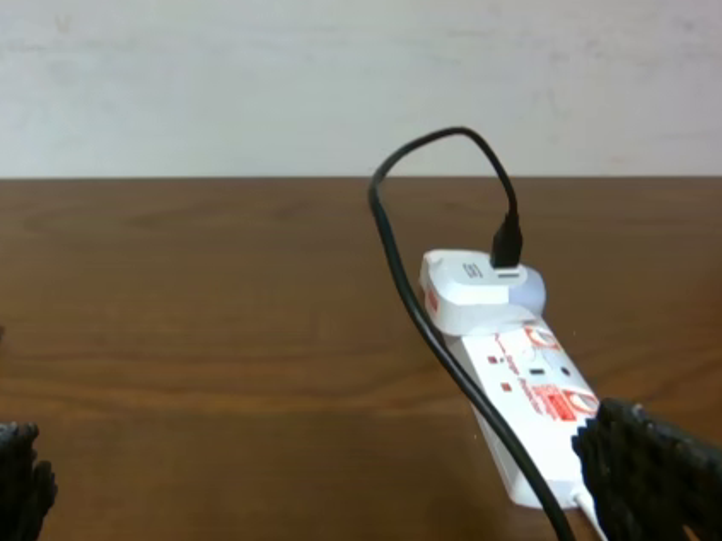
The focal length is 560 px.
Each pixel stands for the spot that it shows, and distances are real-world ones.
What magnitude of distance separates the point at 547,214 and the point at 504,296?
230 mm

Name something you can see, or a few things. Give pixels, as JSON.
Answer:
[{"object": "black cord", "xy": [436, 326]}]

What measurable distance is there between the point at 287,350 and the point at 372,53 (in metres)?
0.323

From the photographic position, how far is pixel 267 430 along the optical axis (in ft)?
0.998

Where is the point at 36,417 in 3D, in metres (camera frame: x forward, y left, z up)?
(0.295, 0.184, -0.084)

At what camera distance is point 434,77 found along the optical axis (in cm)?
55.9

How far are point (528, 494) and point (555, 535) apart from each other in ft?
0.072

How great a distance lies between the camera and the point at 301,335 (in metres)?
0.376

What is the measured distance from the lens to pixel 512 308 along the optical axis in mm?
354

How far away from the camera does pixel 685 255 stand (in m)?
0.502

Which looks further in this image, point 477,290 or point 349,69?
point 349,69

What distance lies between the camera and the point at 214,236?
48.0 centimetres

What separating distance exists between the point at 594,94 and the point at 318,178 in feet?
0.961

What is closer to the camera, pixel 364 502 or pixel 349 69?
pixel 364 502

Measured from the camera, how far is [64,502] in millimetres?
254

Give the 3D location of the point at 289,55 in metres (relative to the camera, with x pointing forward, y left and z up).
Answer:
(0.529, 0.070, 0.209)

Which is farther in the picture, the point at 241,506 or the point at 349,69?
the point at 349,69

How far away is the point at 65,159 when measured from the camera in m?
0.552
